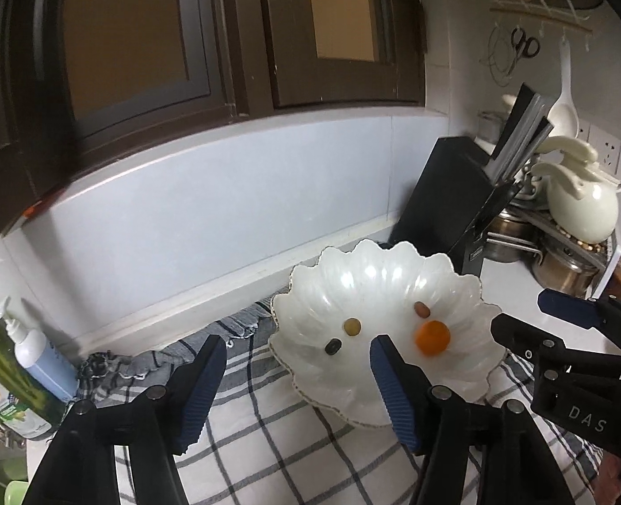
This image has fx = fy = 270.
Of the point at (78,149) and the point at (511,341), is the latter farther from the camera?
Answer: No
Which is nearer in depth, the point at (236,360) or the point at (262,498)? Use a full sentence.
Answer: The nearer to the camera, of the point at (236,360) and the point at (262,498), is the point at (262,498).
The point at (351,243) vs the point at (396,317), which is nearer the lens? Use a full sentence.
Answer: Checking the point at (351,243) against the point at (396,317), the one with less depth is the point at (396,317).
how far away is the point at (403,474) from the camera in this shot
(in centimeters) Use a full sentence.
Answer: The z-distance from the camera to the point at (403,474) is 19.3 centimeters.
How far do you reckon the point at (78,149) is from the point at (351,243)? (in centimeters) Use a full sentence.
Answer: The real-world distance between the point at (78,149) and the point at (351,243) is approximately 48.3 centimeters.
